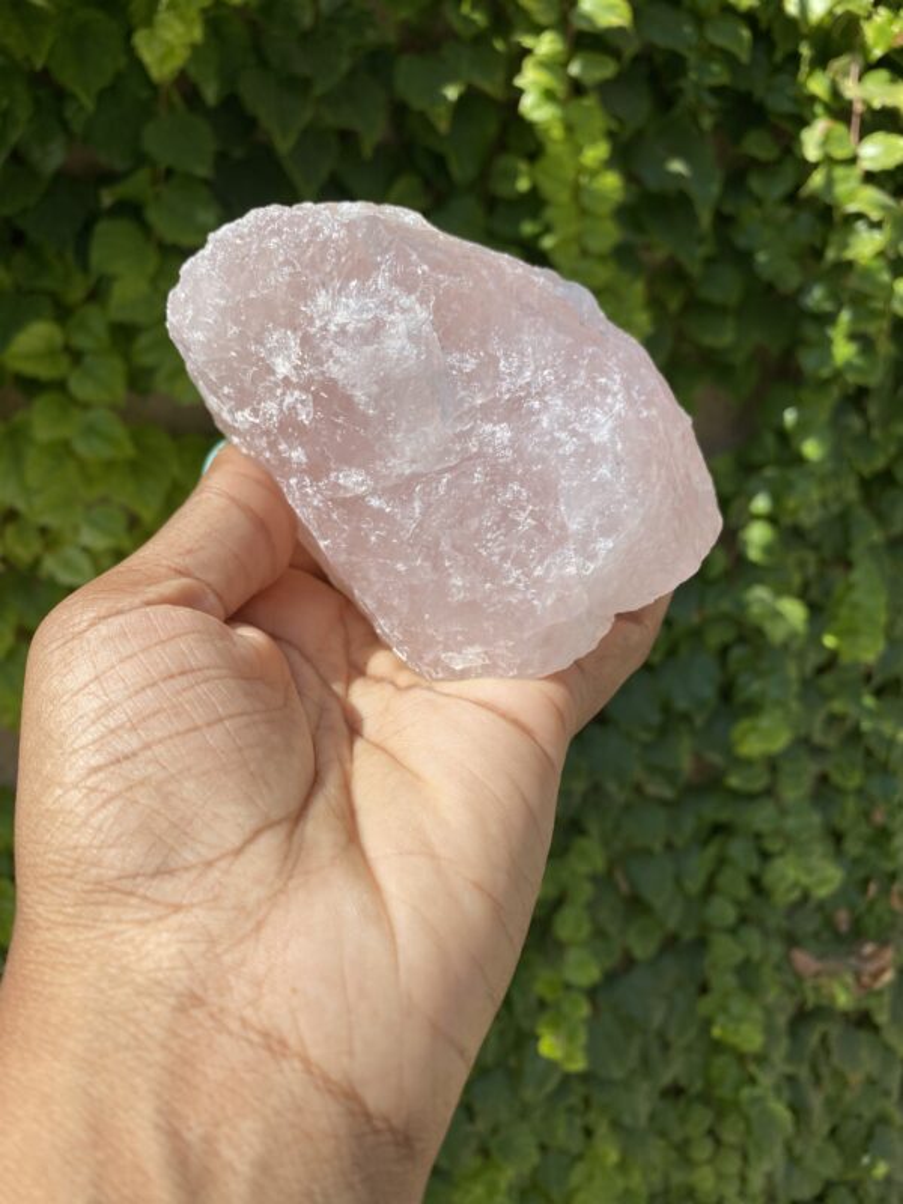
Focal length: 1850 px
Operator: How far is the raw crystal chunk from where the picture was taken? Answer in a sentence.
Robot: The depth is 33.0 cm.
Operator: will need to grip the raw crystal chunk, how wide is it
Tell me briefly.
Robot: The raw crystal chunk: about 6.7 cm.
